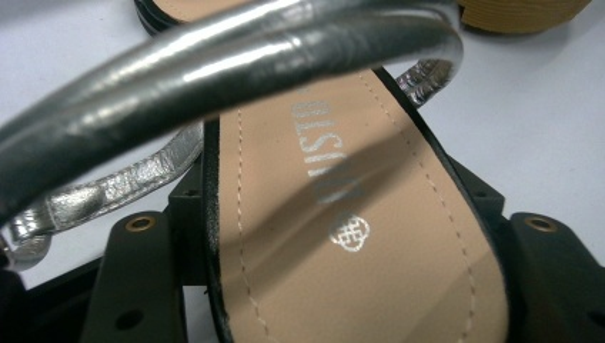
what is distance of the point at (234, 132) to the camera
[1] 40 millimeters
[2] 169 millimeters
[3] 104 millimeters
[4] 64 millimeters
4
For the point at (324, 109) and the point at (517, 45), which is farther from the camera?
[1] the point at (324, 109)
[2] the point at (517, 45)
2
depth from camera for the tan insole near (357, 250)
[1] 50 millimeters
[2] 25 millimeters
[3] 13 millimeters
1
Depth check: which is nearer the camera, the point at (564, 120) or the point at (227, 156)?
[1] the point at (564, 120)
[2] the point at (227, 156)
2
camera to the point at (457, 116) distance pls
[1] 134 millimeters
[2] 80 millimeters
1
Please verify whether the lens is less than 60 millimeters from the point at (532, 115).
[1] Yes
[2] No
2
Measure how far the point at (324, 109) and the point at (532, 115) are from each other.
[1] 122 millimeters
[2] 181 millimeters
1
